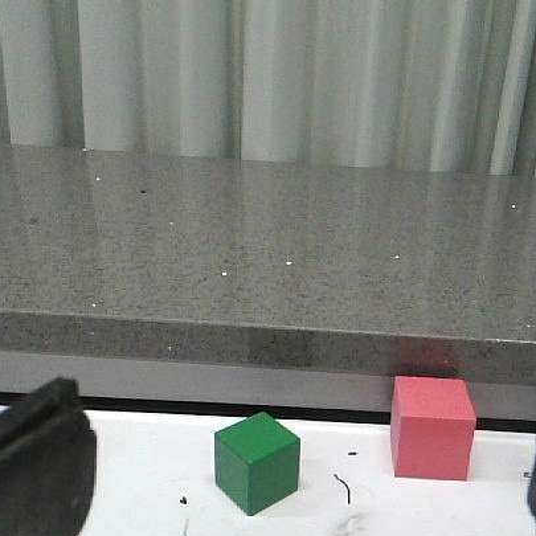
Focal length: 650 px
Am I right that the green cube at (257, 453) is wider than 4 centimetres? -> yep
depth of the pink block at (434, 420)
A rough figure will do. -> roughly 51 centimetres
